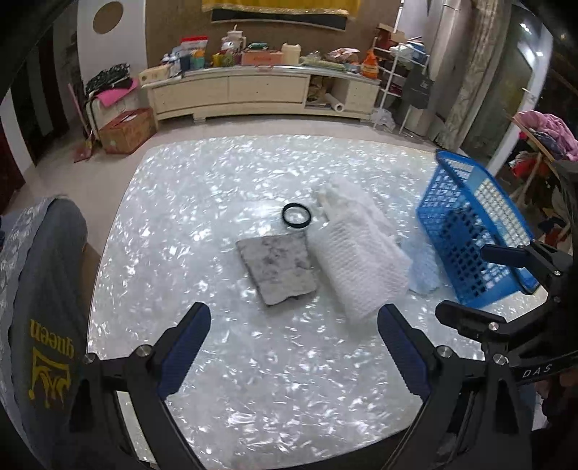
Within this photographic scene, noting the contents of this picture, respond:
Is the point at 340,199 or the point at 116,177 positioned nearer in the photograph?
the point at 340,199

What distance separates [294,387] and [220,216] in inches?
9.93

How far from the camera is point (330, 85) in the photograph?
1.561 m

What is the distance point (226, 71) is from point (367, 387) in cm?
163.0

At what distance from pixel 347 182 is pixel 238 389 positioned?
34.8 centimetres

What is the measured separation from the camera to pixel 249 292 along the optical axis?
0.848 ft

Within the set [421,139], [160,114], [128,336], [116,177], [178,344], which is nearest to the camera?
[178,344]

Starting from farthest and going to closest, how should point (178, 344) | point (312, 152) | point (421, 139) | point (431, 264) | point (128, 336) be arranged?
1. point (421, 139)
2. point (312, 152)
3. point (431, 264)
4. point (128, 336)
5. point (178, 344)

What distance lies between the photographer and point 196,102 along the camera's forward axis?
1.213 meters

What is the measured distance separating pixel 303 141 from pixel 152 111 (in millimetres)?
1378

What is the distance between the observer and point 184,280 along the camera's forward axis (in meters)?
0.255

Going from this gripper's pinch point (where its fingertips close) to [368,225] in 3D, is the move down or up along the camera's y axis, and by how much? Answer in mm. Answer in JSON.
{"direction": "up", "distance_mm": 56}

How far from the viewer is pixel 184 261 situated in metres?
0.269

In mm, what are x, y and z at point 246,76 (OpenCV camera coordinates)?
(-307, -1105, 1152)

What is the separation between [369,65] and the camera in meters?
1.217

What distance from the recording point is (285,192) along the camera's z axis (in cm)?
36.6

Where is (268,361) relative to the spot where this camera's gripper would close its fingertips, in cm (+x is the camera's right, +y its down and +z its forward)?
(-2.5, 9.4, 8.4)

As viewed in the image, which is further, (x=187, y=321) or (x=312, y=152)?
(x=312, y=152)

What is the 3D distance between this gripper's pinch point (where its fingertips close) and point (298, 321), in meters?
0.129

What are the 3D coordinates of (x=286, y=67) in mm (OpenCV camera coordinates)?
(-37, -1186, 1156)

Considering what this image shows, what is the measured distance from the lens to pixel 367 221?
0.900ft

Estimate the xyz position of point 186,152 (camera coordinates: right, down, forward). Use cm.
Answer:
(-22.7, -19.5, 41.1)

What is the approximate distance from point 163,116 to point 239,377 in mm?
1692

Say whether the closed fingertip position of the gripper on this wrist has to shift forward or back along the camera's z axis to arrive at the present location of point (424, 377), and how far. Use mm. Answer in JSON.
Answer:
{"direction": "back", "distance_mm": 73}

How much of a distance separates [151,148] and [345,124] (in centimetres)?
156.9

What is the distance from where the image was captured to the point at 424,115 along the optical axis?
5.079ft

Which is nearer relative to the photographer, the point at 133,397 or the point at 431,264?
the point at 133,397
